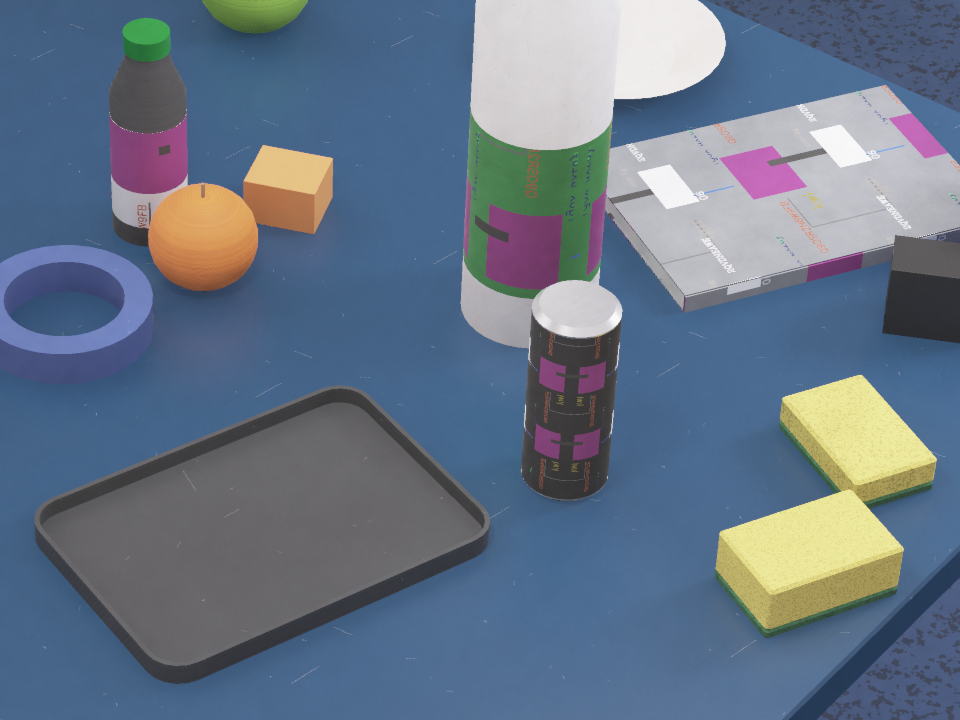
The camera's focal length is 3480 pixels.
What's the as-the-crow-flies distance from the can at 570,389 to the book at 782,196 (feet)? 1.1
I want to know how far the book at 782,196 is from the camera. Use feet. 7.6
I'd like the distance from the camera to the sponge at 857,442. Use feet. 6.9
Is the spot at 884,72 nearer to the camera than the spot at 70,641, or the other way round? spot at 70,641
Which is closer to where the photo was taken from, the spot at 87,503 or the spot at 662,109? spot at 87,503
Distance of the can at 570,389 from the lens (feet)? 6.7
